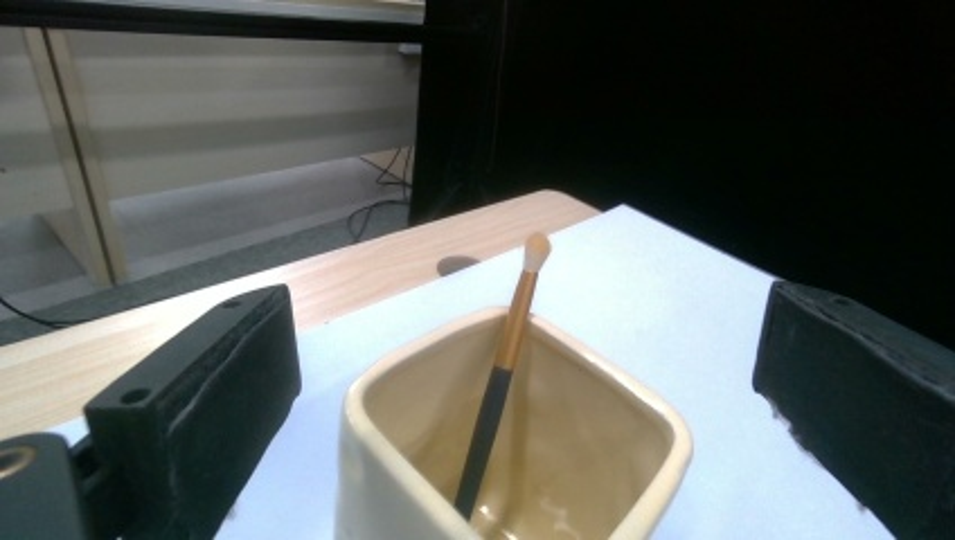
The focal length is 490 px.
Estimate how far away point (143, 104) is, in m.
1.11
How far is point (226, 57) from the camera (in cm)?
118.8
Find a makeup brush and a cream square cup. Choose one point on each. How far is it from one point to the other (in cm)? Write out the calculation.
Makeup brush: pixel (534, 246), depth ~ 16.7 cm
Cream square cup: pixel (591, 453), depth ~ 17.3 cm
Difference across the image ~ 7.6 cm
Depth difference = 17.3 - 16.7 = 0.6 cm
Straight-line distance = sqrt(difference across the image**2 + depth difference**2) = sqrt(7.6**2 + 0.6**2) = 7.6 cm
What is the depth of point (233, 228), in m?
1.53
